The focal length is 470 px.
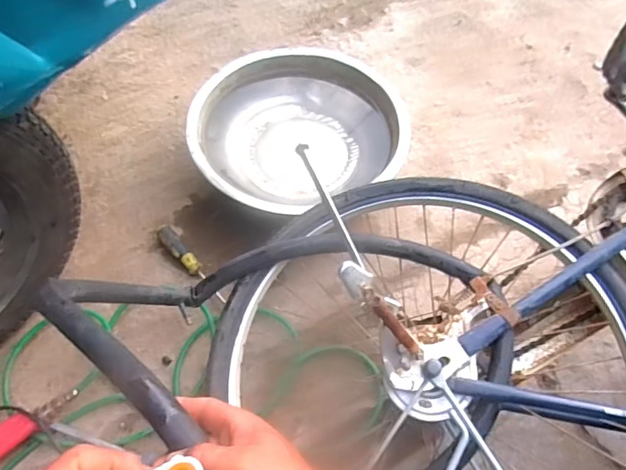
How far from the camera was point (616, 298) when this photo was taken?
1.917ft

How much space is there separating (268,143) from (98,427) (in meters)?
0.538

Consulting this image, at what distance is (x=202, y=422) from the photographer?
0.371 meters

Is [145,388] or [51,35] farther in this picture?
[51,35]

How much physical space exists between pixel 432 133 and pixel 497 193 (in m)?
0.343

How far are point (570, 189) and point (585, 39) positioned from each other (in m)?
0.486

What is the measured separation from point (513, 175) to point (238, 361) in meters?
0.636

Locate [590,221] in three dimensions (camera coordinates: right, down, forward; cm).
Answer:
(41.2, -2.0, 70.4)

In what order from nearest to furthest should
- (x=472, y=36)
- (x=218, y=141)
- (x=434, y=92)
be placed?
(x=218, y=141) < (x=434, y=92) < (x=472, y=36)

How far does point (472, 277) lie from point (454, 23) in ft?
2.714

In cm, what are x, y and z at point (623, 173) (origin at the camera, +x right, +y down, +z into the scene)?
(45.6, -9.0, 69.7)

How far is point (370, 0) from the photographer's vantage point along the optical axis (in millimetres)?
1209

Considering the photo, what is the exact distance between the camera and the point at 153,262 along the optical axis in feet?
2.552

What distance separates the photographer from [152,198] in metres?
0.842

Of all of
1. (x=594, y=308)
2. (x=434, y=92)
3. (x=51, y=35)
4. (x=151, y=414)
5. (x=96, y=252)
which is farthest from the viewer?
(x=434, y=92)

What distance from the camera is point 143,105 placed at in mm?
970

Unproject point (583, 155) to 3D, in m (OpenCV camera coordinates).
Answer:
(0.550, -0.161, 0.965)

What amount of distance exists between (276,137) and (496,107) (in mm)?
493

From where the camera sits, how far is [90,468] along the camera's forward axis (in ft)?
0.839

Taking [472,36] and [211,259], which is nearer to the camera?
[211,259]

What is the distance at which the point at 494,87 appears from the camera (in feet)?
3.472

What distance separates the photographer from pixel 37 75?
1.516ft

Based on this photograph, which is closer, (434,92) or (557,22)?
(434,92)
